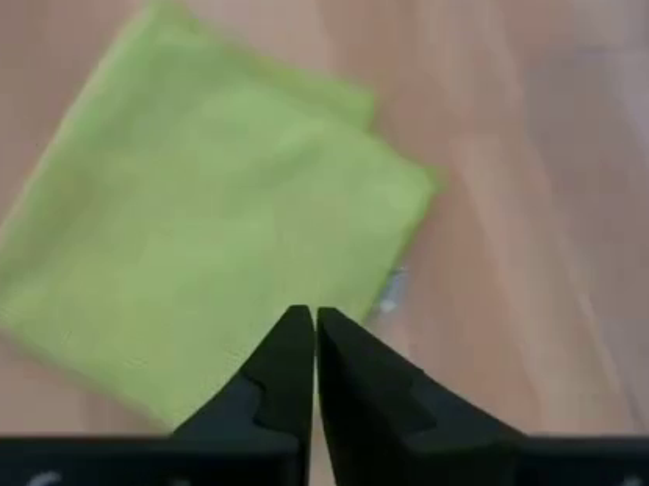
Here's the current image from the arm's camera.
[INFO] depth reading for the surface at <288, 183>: 9.2 in
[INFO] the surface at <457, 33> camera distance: 10.6 in
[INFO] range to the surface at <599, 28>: 11.1 in
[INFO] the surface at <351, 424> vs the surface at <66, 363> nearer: the surface at <351, 424>
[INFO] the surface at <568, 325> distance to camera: 9.3 in
